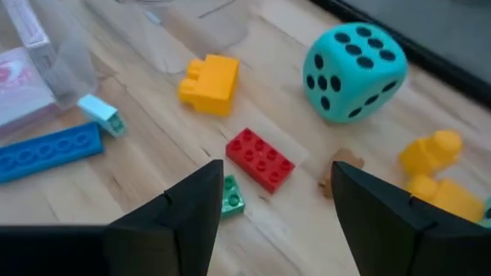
Prompt: Starting above the green brick at (232, 198), does the gripper need to move left in the image to reach the blue brick at (37, 154)?
Response: yes

Prompt: If the green brick at (232, 198) stays put and the blue brick at (37, 154) is nudged so they touch, which way is the blue brick at (37, 154) nudged, left or right, as the camera sees it?
Response: right

